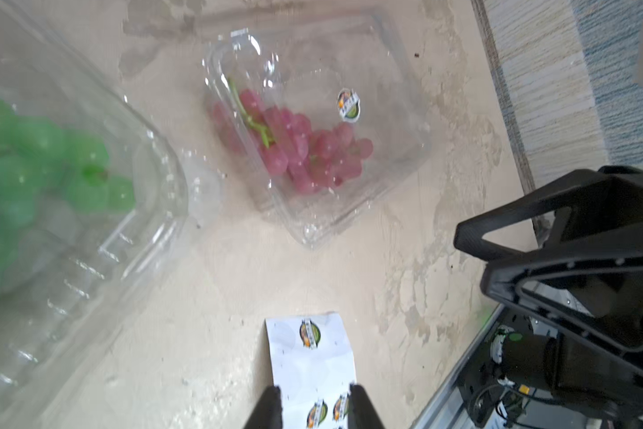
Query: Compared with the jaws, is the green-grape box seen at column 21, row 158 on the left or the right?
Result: left
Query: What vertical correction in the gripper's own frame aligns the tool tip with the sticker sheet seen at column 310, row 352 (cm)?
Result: 10.4 down
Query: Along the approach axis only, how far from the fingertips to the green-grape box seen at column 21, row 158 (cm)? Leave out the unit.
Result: 6.7
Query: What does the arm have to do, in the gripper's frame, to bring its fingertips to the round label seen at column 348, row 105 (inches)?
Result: 0.9 right / 2.6 up / 6.6 forward
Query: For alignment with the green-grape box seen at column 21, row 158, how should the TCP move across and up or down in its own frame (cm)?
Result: 12.8 left / 5.6 up
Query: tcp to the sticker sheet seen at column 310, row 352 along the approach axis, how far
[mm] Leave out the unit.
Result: 114
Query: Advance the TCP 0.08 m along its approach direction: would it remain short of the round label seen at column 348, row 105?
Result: Yep
